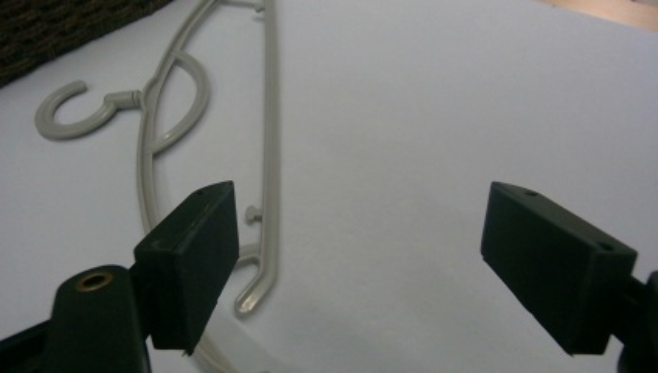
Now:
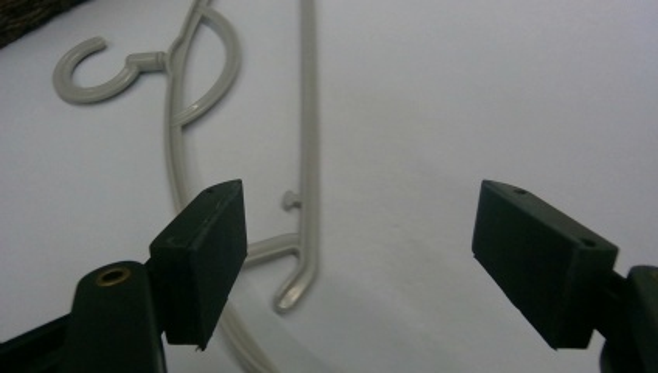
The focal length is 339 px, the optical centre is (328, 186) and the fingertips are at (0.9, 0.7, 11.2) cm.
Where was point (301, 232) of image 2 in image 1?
[261, 242]
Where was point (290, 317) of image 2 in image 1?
[251, 322]
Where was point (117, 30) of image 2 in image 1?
[97, 74]
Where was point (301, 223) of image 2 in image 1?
[262, 234]
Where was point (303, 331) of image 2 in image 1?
[264, 336]
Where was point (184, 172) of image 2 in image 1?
[154, 195]
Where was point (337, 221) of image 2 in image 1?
[295, 231]
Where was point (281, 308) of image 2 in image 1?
[241, 312]
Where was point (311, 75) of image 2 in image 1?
[273, 105]
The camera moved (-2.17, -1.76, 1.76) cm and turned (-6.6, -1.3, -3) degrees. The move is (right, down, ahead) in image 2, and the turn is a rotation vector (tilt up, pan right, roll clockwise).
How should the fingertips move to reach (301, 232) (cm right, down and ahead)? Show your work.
In image 1: (261, 242)
Lens distortion: small
Without the rotation = (261, 242) rotated by (6.6, 1.3, 3) degrees = (268, 199)
Disparity in x = 268 - 301 = -33 px
Pixels from centre = 268 - 328 = -60 px
Depth = (focal length * move right - pixels from centre * move ahead) / disparity = (339 * (-2.17) - (-60) * 1.76) / (-33) = (-735.63 - (-105.6)) / (-33) = -630.03 / (-33) = 19.1 cm
Right of the camera = (x - centre x) * depth / focal length = (301 - 328) * 19.1 / 339 = -1.5 cm
Down from the camera = (y - centre y) * depth / focal length = (232 - 186) * 19.1 / 339 = 2.6 cm
From the fingertips = (right, down, depth) - fingertips = (-1.5, 2.6, 19.1) - (0.9, 0.7, 11.2) = (-2.4, 1.9, 7.9) cm
Between the fingers? no
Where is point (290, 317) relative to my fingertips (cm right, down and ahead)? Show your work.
In image 1: (251, 322)
Lens distortion: small
Without the rotation = (251, 322) rotated by (6.6, 1.3, 3) degrees = (256, 274)
Disparity in y = 274 - 317 = -43 px
Pixels from centre = 274 - 186 = 88 px
Depth = (focal length * move down - pixels from centre * move ahead) / disparity = (339 * (-1.76) - 88 * 1.76) / (-43) = (-596.64 - 154.88) / (-43) = -751.52 / (-43) = 17.5 cm
Right of the camera = (x - centre x) * depth / focal length = (290 - 328) * 17.5 / 339 = -2.0 cm
Down from the camera = (y - centre y) * depth / focal length = (317 - 186) * 17.5 / 339 = 6.8 cm
From the fingertips = (right, down, depth) - fingertips = (-2.0, 6.8, 17.5) - (0.9, 0.7, 11.2) = (-2.9, 6.1, 6.3) cm
Between the fingers? no
